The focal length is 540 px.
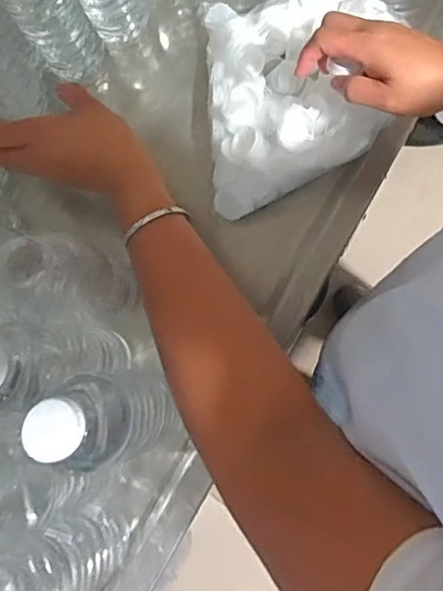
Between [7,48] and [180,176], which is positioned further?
[180,176]

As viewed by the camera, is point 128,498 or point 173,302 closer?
point 173,302

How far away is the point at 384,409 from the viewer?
0.28 metres

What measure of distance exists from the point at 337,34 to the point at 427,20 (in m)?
0.23

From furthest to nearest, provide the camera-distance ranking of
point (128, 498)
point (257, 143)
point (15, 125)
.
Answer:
point (128, 498)
point (257, 143)
point (15, 125)

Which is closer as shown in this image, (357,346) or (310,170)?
(357,346)

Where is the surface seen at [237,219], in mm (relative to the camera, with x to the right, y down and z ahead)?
(16, -77, 514)

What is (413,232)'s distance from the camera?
149.6 centimetres

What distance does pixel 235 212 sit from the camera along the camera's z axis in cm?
50.9

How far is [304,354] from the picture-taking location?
135.5 centimetres

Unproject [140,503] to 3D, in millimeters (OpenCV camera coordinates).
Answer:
(-68, 170, 527)

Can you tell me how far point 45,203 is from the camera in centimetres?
59.6

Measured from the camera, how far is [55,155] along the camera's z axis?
1.346ft

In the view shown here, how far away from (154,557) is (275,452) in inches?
9.02

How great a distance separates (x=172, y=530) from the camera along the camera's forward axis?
50.9cm

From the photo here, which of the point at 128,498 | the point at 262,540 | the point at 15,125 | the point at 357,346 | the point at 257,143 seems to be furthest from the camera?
the point at 128,498

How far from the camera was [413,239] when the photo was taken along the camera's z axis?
1.49m

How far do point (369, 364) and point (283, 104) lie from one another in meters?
0.26

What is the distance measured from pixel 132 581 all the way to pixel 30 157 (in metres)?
0.35

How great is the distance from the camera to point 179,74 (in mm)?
558

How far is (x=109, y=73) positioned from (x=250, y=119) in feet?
0.64

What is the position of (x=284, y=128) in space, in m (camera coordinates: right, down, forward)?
(0.055, -0.146, 0.444)

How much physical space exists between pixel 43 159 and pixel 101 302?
0.545 feet
